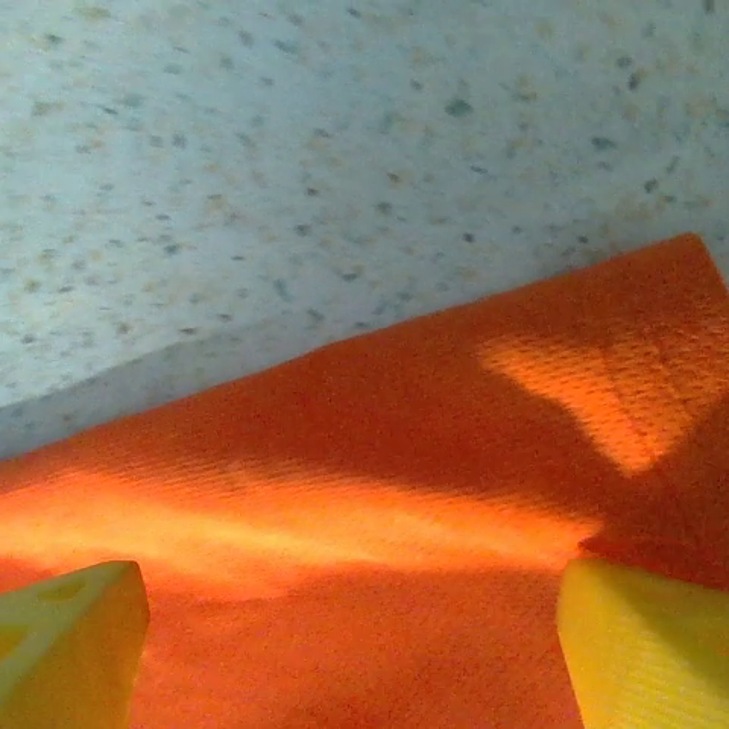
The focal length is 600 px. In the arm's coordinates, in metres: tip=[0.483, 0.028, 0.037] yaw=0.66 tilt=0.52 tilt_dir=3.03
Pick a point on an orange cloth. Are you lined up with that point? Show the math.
Orange cloth: at (351, 523)
Going straight down, the gripper lands at: (384, 552)
Gap right in the image ≈ -0.006 m
Gap up in the image ≈ 0.006 m
Image right, in the arm's axes = (cos(yaw), sin(yaw)) = (cos(0.66), sin(0.66)) = (0.790, 0.613)
Image up, in the arm's axes = (-sin(yaw), cos(yaw)) = (-0.613, 0.790)
Move = gap right × image right + gap up × image up = -0.006 × (0.790, 0.613) + 0.006 × (-0.613, 0.790) = (-0.008, 0.001) m
Goal = tip + move = (0.483, 0.028) + (-0.008, 0.001) = (0.475, 0.029) m
Distance to move = √((-0.008)² + 0.001²) = 0.008 m
Lined up (within 0.02 m)? 0.008 < 0.02, so yes
